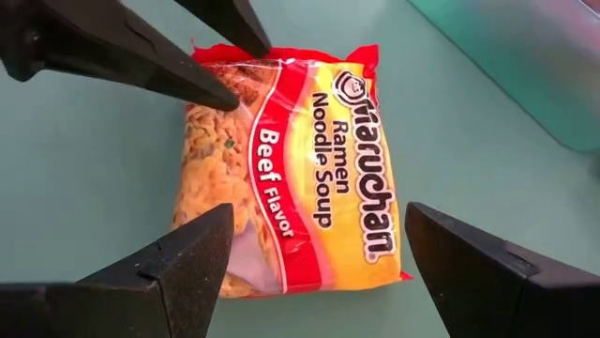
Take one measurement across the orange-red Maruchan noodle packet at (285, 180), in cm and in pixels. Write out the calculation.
Real size ≈ 12.3 cm
Opposite edges: (277, 48), (293, 292)
Apparent size = √((293 - 277)² + (292 - 48)²) = 245 px
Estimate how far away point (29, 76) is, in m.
0.108
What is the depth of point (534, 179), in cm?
17.6
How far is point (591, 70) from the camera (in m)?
0.142
